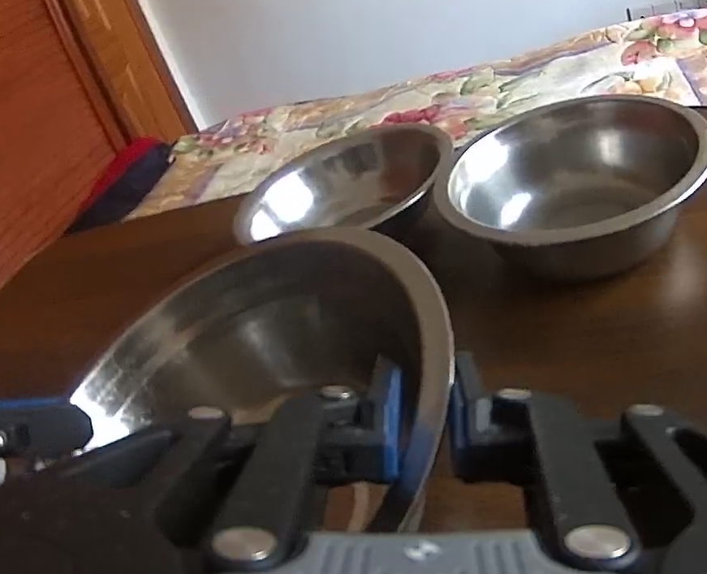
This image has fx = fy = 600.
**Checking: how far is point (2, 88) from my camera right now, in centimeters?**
~109.3cm

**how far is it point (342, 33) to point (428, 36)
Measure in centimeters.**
~32.3cm

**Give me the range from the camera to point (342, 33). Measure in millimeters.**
~2076mm

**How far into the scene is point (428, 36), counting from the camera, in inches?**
~78.4in

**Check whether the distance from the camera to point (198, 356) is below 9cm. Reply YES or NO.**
NO

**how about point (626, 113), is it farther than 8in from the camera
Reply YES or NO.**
YES

